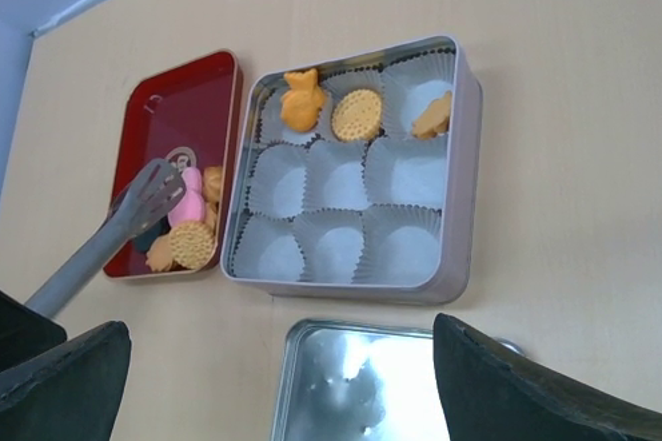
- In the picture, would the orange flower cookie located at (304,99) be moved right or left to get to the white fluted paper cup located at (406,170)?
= right
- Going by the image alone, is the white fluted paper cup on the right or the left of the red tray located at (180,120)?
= right
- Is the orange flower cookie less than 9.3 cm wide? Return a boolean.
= True
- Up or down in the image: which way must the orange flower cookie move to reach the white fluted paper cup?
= down
